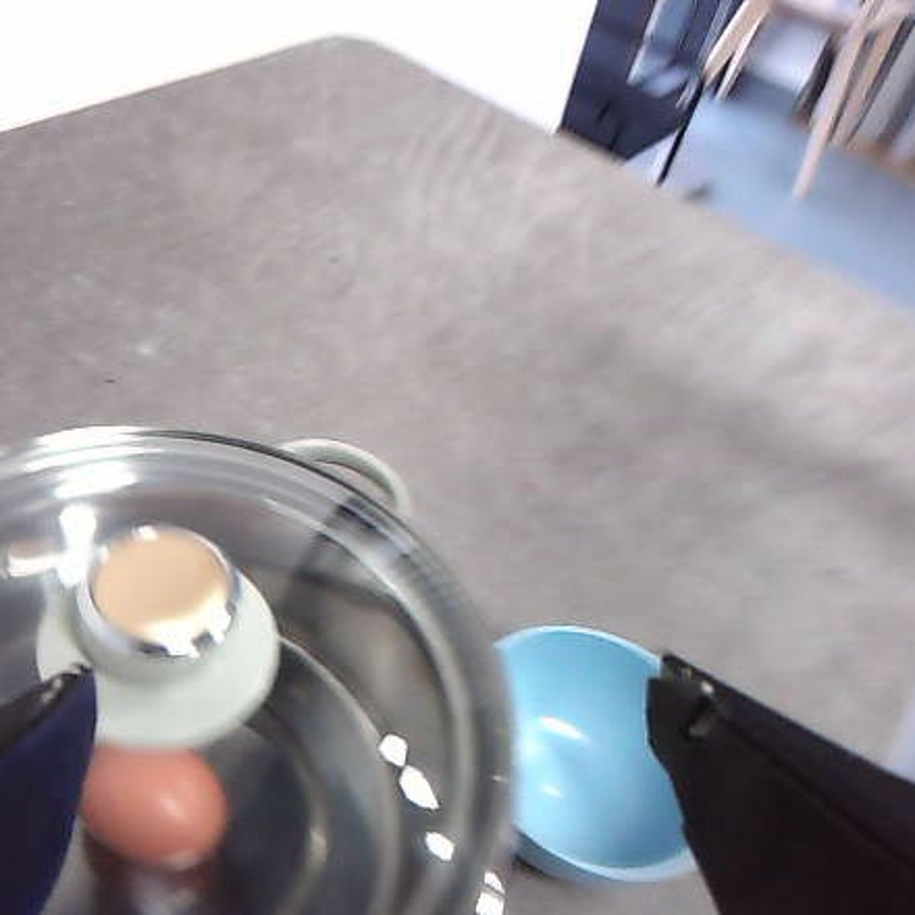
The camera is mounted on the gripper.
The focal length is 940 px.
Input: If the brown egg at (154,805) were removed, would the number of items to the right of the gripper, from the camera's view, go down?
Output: No
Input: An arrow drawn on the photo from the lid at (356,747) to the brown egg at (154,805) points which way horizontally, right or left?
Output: Left
